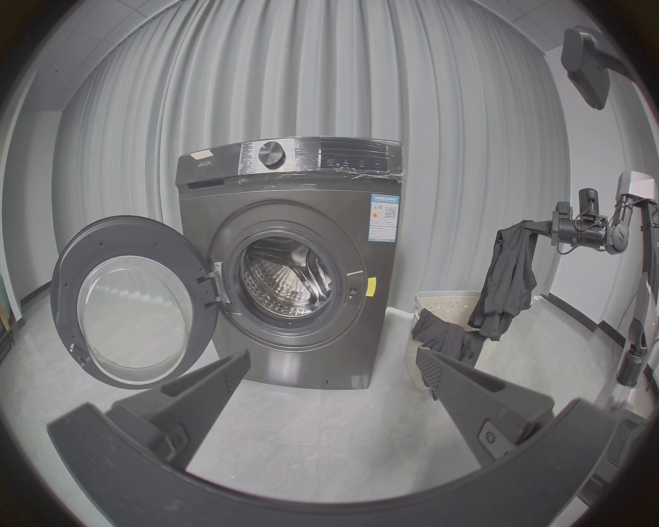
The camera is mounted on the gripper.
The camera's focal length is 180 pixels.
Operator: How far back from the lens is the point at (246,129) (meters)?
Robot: 0.767
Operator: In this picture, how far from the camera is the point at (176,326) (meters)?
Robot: 0.377
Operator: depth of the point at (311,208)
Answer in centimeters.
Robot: 40.9
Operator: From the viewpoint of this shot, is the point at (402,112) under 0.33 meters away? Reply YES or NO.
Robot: NO
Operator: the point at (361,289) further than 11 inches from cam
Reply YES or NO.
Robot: YES
